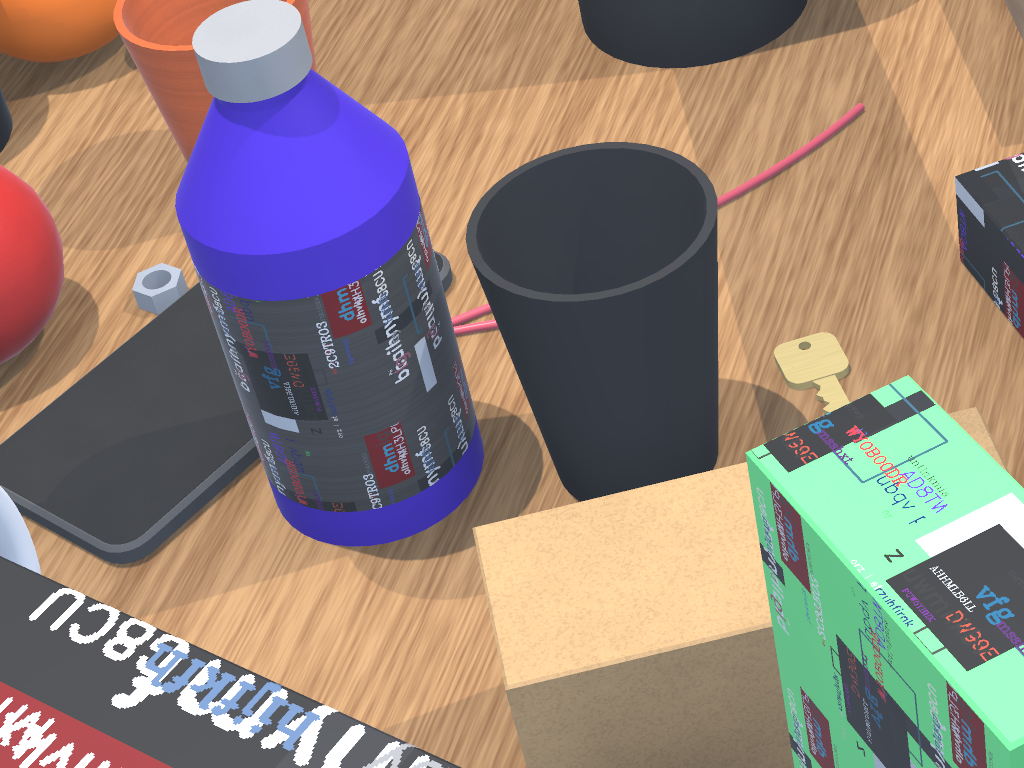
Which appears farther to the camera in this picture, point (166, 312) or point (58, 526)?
point (166, 312)

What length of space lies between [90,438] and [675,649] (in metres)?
0.259

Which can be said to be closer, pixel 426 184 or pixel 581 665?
pixel 581 665

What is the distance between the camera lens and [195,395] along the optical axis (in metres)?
0.758

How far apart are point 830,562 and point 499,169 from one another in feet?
1.382

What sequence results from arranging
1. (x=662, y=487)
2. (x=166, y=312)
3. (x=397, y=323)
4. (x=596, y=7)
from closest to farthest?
1. (x=662, y=487)
2. (x=397, y=323)
3. (x=166, y=312)
4. (x=596, y=7)

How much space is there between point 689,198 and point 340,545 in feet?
0.494

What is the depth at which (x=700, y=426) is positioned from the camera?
0.680m

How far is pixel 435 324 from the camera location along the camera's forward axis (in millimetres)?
673

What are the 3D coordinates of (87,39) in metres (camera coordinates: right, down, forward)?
(-0.168, -0.136, 0.917)

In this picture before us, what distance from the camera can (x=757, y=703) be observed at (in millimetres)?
586

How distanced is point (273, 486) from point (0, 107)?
0.269 metres

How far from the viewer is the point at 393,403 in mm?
671

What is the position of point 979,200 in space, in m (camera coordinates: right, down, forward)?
(0.145, -0.057, 0.717)

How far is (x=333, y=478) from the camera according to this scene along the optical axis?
2.247ft

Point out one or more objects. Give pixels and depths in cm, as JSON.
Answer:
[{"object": "key", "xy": [815, 367], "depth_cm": 72.3}, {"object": "bottle", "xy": [324, 289], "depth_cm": 63.8}]

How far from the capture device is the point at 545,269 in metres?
0.692

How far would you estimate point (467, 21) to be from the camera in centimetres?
91.2
